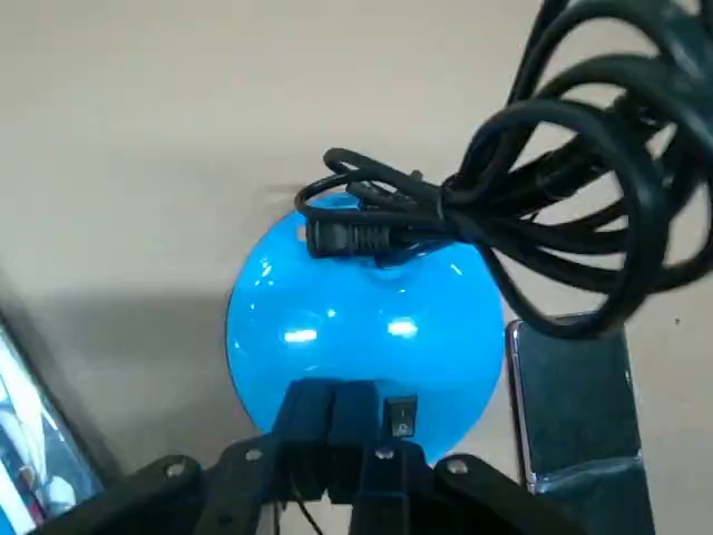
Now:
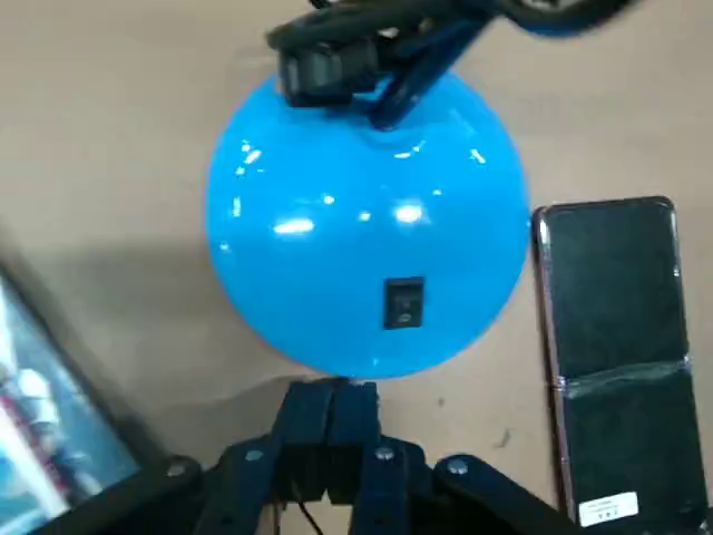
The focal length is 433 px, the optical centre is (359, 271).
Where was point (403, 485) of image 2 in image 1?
on the gripper
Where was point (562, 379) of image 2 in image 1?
[534, 475]
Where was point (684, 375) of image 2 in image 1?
[638, 469]
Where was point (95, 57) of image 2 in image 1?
[140, 194]
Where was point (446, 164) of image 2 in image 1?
[434, 288]
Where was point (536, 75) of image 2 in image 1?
hidden
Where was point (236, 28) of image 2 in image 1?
[261, 170]
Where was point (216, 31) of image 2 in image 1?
[244, 173]
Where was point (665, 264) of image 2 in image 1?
[619, 373]
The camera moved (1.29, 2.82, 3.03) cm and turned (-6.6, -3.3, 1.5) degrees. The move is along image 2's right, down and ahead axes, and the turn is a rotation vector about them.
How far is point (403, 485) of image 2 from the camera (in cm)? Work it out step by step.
Match in image 1: it moves with the camera, so can't triangulate
Depth by eye ≈ 8.8 cm
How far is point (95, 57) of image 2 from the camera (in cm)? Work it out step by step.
Match in image 1: (140, 194)
Lens distortion: small
With the camera's turn undone = (140, 194) rotated by (6.6, 3.3, -1.5) degrees = (163, 150)
Disparity in y = 150 - 57 = 93 px
Pixels from centre = 150 - 271 = -121 px
Depth = (focal length × move down - pixels from centre × move ahead) / disparity = (433 × 2.82 - (-121) × 3.03) / 93 = (1221.06 - (-366.63)) / 93 = 1587.69 / 93 = 17.1 cm
